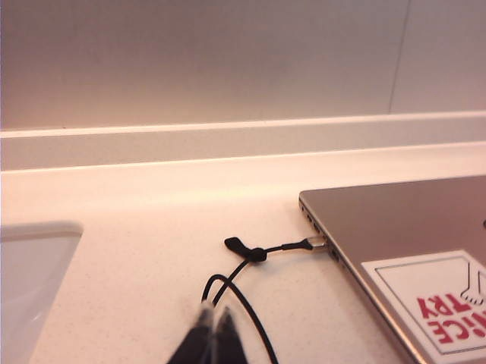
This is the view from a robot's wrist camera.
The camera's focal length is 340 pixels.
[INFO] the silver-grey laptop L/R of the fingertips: right
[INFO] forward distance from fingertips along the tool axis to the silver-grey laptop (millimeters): 174
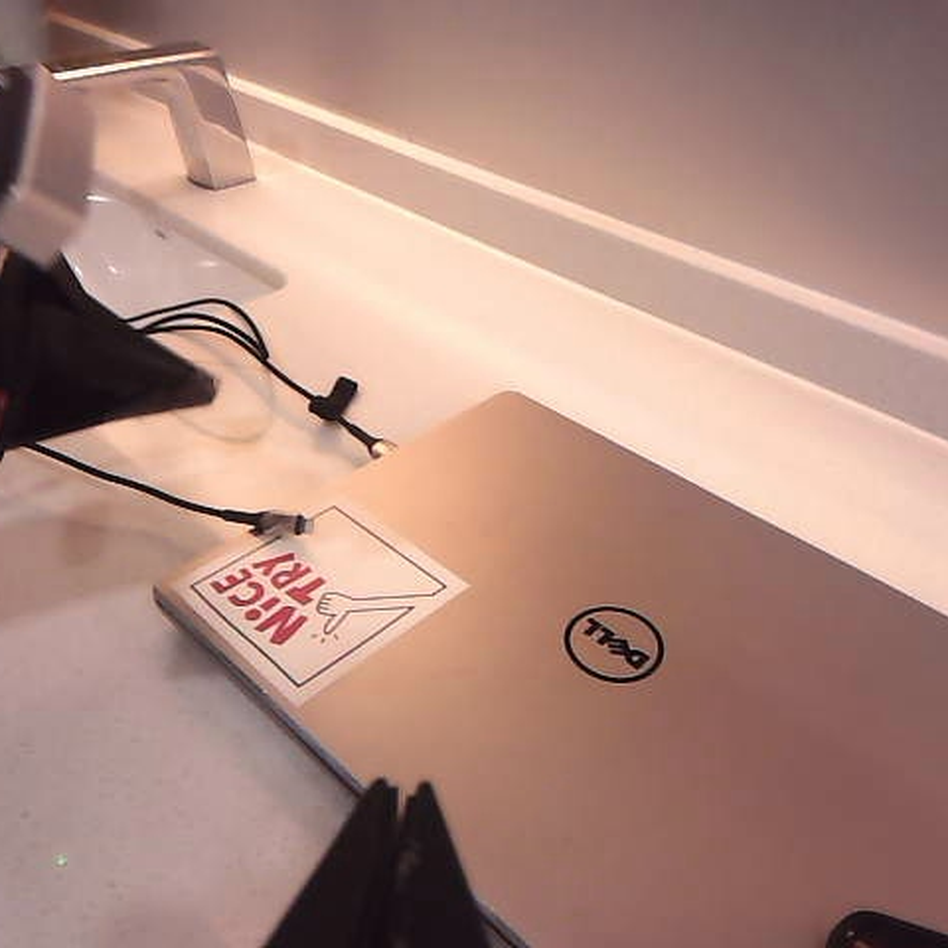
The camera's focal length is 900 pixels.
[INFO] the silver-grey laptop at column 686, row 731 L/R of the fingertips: right
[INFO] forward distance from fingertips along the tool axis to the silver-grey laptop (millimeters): 171
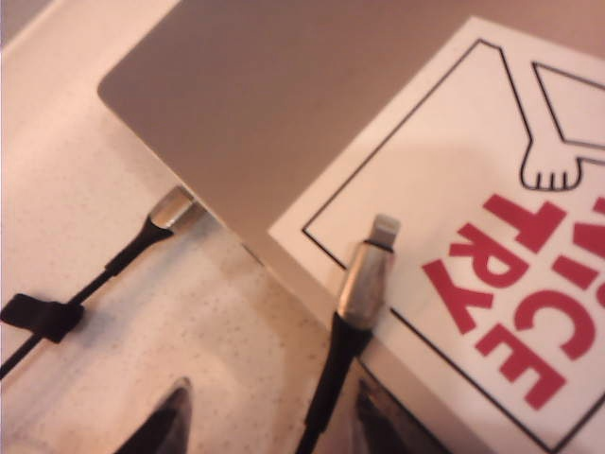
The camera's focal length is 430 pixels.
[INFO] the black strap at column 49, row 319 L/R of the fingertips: left
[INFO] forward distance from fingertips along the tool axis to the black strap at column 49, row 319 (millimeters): 55
